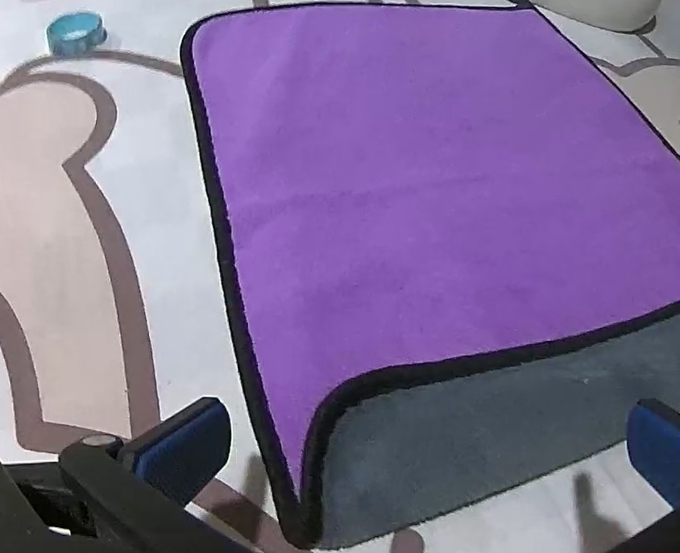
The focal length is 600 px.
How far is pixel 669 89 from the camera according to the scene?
0.417 meters

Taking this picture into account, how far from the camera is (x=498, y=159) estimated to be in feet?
1.036

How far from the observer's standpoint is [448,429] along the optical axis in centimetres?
19.9

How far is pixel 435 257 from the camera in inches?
10.46

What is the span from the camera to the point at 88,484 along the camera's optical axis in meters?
0.085

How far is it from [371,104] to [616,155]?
6.09 inches

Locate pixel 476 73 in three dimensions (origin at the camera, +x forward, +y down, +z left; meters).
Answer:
(0.368, -0.132, -0.086)

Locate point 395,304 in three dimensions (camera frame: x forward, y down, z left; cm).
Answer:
(24.7, 1.1, -2.3)

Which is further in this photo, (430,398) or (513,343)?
(513,343)

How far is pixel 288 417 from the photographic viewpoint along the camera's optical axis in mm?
210

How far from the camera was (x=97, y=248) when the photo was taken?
9.82 inches

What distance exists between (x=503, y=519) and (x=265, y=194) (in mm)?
173

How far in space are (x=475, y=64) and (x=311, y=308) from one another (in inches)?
8.98

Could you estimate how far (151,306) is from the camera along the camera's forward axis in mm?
236

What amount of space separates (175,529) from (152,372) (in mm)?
152

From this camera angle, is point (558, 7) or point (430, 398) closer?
point (430, 398)

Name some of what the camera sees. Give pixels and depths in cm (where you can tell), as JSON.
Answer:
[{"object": "purple towel", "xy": [430, 175], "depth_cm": 29.9}, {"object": "small teal ring", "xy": [76, 33]}]

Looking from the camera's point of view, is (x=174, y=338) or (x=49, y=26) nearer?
(x=174, y=338)
